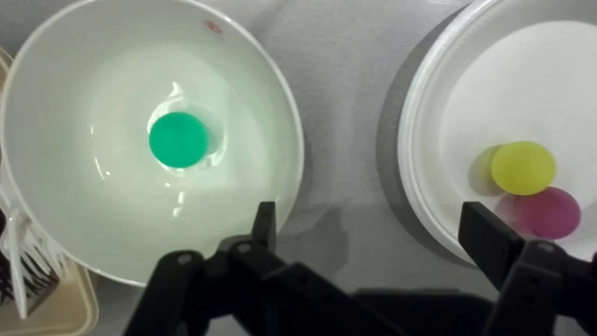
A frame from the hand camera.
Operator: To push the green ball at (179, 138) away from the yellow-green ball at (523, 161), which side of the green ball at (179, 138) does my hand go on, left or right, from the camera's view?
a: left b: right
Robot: b
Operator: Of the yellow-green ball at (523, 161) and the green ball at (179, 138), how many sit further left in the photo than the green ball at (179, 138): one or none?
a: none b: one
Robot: a
